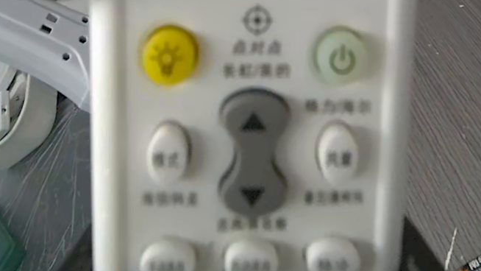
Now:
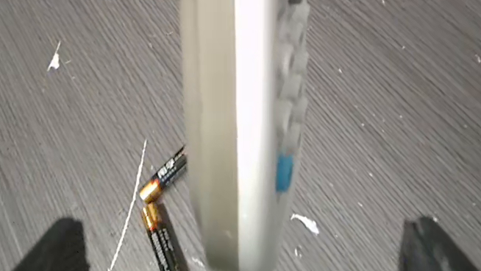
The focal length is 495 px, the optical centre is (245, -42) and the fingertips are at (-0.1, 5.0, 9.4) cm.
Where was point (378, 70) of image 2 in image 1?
out of view
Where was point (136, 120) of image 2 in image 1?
[446, 206]
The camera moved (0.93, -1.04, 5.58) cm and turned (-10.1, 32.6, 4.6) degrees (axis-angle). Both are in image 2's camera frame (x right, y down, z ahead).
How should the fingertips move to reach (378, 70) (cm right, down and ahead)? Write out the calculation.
In image 1: out of view, so can't triangulate
Estimated depth ≈ 29.1 cm
Right of the camera ≈ 7.8 cm
Down from the camera ≈ 6.2 cm
From the fingertips = (right, down, depth) − fingertips = (7.8, 6.2, 29.1) − (-0.1, 5.0, 9.4) = (7.9, 1.2, 19.7) cm
Between the fingers? no
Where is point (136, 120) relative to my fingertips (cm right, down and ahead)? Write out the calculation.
In image 1: (446, 206)
Lens distortion: small, but non-square pixels can throw off triangulation
Estimated depth ≈ 32.2 cm
Right of the camera ≈ -7.1 cm
Down from the camera ≈ 9.8 cm
From the fingertips = (right, down, depth) − fingertips = (-7.1, 9.8, 32.2) − (-0.1, 5.0, 9.4) = (-7.0, 4.8, 22.8) cm
Between the fingers? no
